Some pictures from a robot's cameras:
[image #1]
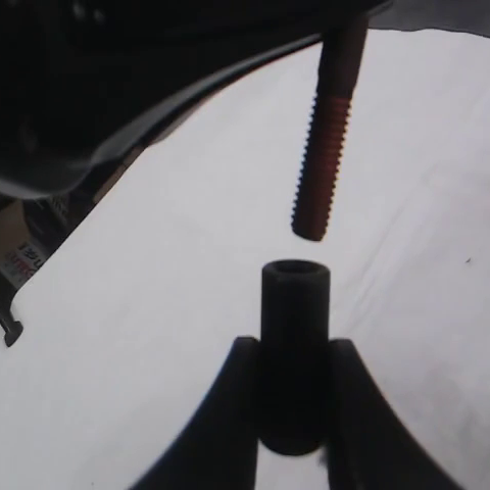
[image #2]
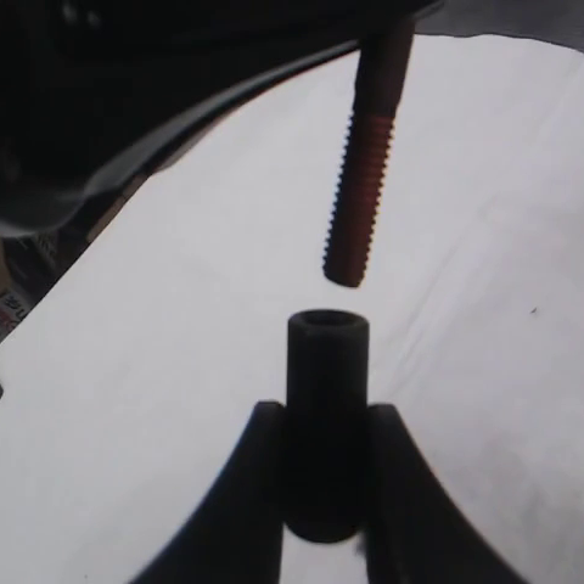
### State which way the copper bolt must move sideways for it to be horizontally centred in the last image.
left

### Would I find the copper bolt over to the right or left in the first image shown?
right

